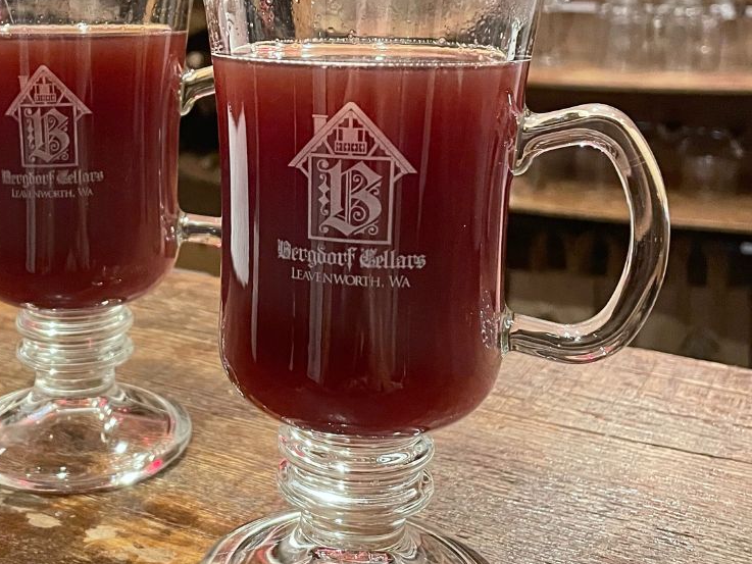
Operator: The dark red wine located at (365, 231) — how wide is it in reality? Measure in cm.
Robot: 6.2 cm
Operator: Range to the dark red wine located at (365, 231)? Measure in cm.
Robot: 33.5 cm
